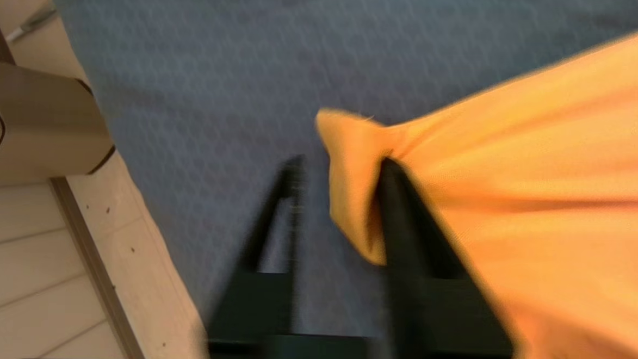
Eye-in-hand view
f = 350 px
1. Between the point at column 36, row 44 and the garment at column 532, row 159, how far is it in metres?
1.309 meters
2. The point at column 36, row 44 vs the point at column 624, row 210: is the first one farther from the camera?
yes
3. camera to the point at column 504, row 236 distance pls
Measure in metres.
0.135 meters
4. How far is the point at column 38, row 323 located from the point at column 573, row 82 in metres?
1.030 meters
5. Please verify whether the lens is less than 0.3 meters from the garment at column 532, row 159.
yes
